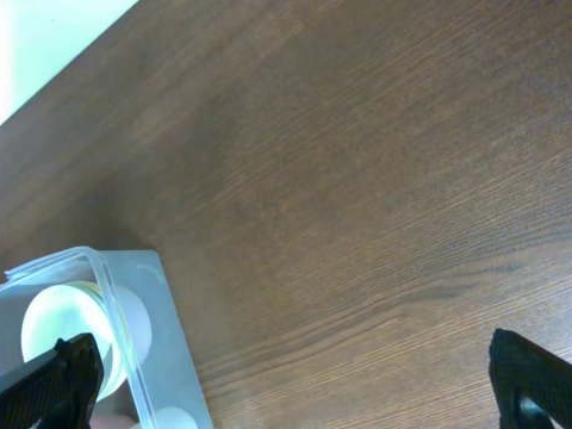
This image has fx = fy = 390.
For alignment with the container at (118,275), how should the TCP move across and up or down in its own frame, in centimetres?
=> left by 15.1 cm, down by 12.3 cm
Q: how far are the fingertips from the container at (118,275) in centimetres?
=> 29.2 cm
